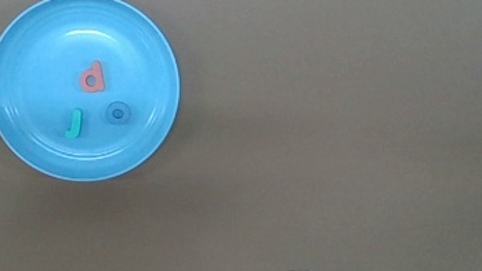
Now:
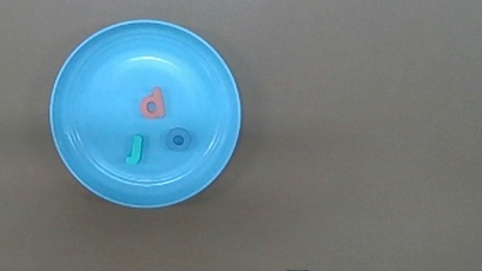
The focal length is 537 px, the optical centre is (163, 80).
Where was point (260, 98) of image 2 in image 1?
[199, 72]
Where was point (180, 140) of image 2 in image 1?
[119, 113]
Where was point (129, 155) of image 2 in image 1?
[68, 129]
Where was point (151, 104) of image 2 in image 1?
[90, 78]
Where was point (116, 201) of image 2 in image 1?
[55, 175]
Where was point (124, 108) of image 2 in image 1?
[64, 82]
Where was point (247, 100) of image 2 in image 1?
[186, 73]
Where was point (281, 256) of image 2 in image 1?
[219, 226]
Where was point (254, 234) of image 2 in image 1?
[193, 205]
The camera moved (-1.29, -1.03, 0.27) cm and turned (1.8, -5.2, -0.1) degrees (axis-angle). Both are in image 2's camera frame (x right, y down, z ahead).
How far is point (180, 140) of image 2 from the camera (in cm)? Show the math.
Match in image 1: (119, 113)
Lens distortion: small
Without the rotation = (119, 113) rotated by (-1.8, 5.2, 0.1) degrees = (168, 130)
Disparity in x = 168 − 180 = -12 px
Pixels from centre = 168 − 163 = 5 px
Depth = (focal length × move right − pixels from centre × move ahead) ÷ disparity = (537 × (-1.29) − 5 × 0.27) ÷ (-12) = (-692.73 − 1.35) ÷ (-12) = -694.08 ÷ (-12) = 57.8 cm
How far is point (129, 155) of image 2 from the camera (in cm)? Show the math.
Match in image 1: (68, 129)
Lens distortion: small
Without the rotation = (68, 129) rotated by (-1.8, 5.2, 0.1) degrees = (117, 145)
Disparity in x = 117 − 129 = -12 px
Pixels from centre = 117 − 163 = -46 px
Depth = (focal length × move right − pixels from centre × move ahead) ÷ disparity = (537 × (-1.29) − (-46) × 0.27) ÷ (-12) = (-692.73 − (-12.42)) ÷ (-12) = -680.31 ÷ (-12) = 56.7 cm
